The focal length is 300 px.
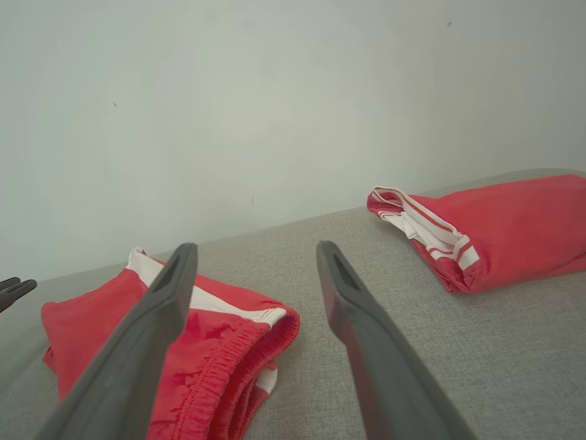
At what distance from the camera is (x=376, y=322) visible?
7.6 centimetres

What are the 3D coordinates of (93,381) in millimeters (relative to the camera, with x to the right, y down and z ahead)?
(-41, 33, 55)

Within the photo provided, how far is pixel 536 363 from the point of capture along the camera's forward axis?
186 mm

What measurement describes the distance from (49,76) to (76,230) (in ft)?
1.023

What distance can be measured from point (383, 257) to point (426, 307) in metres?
0.077

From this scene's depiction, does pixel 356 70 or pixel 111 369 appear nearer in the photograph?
pixel 111 369

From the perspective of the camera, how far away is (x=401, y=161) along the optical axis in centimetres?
57.5

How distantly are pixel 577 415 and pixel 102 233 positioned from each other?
2.485ft

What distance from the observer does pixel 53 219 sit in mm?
630

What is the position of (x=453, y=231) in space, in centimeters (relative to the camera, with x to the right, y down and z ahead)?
(12.6, 1.0, 24.6)

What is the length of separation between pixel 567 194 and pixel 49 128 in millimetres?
788

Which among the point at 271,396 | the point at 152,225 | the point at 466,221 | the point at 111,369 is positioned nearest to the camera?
the point at 111,369

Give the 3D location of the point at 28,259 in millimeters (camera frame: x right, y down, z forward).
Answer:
(-647, 94, 670)

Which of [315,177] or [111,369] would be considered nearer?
[111,369]

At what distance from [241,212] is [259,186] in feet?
0.225

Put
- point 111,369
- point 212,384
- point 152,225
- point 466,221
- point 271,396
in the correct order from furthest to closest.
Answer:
point 152,225, point 466,221, point 271,396, point 212,384, point 111,369

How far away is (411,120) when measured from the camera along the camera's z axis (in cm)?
54.9

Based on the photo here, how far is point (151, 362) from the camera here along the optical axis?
67 millimetres

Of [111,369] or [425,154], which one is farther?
[425,154]

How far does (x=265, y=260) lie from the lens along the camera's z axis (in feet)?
1.168

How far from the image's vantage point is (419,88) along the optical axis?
53.1 centimetres

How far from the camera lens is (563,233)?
24.5 cm

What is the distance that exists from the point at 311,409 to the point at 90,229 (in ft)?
2.156
